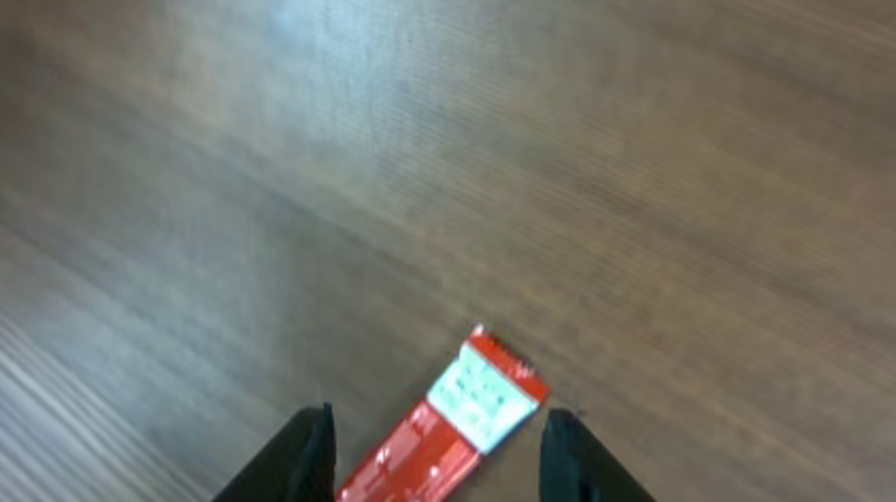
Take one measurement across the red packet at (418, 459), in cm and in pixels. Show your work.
Actual size ≈ 2.9 cm
Edges: (390, 435), (452, 487)
Apparent size = sqrt((452 - 390)^2 + (487 - 435)^2) = 81 px
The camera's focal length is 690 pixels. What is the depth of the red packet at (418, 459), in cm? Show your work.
Distance from the camera = focal length * actual size / apparent size = 690 * 2.9 / 81 = 24.7 cm
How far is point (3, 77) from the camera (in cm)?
33.1
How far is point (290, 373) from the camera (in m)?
0.273
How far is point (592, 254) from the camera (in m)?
0.239
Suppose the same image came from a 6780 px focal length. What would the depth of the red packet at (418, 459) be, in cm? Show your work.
Distance from the camera = focal length * actual size / apparent size = 6780 * 2.9 / 81 = 242.7 cm
